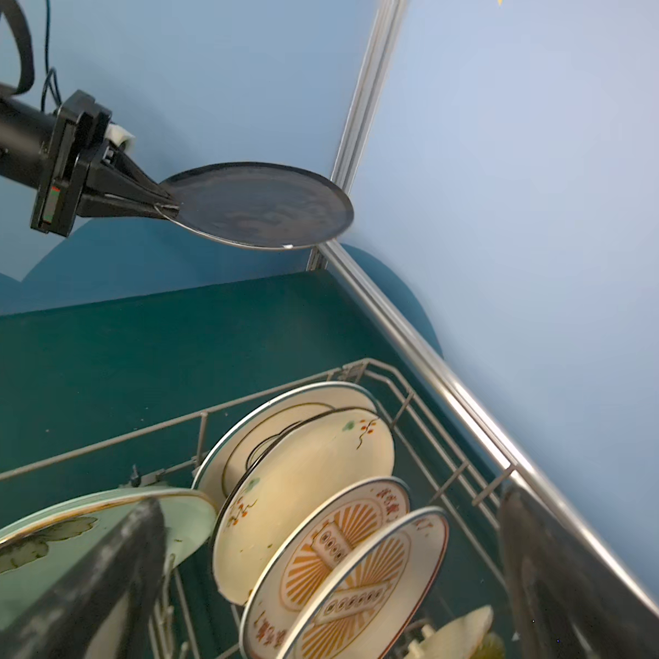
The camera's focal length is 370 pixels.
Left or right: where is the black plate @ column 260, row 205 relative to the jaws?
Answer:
Left, as far as I can tell.
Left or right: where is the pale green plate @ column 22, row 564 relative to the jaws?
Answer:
Left, as far as I can tell.
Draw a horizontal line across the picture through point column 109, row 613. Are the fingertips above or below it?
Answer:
In the picture, the fingertips are above point column 109, row 613.
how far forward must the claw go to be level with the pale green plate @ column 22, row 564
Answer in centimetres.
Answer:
It's 8.1 centimetres.
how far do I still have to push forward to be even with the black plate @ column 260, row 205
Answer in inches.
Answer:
That'd be 12.6 inches.
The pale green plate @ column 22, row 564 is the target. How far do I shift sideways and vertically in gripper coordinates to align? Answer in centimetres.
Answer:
It's 19.1 centimetres left and 16.1 centimetres down.
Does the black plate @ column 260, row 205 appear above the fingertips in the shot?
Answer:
Yes.
